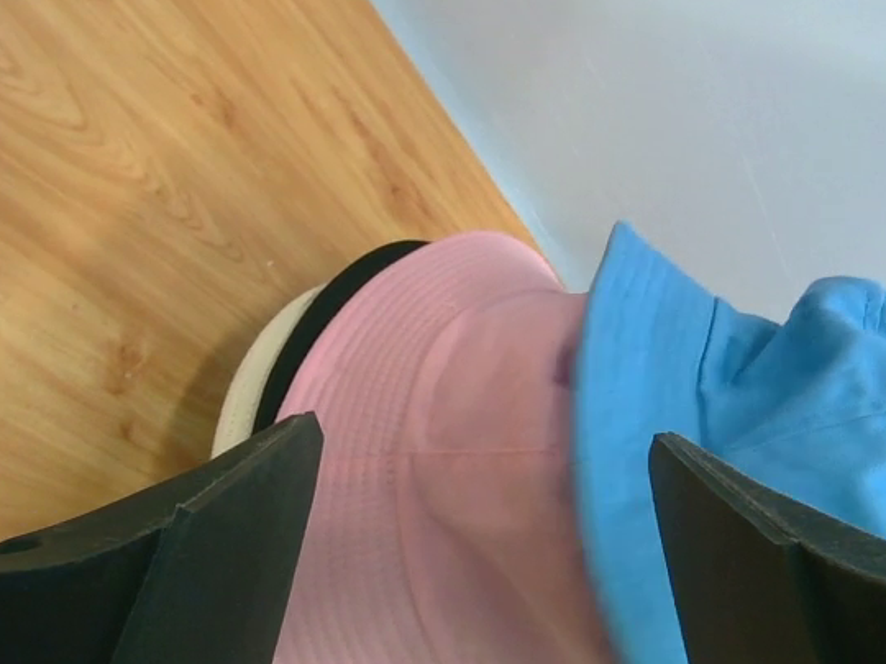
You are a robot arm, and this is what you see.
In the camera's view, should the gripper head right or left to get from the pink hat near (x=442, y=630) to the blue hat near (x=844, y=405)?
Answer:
right
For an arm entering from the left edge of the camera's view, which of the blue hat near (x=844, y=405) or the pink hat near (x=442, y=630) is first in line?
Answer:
the pink hat
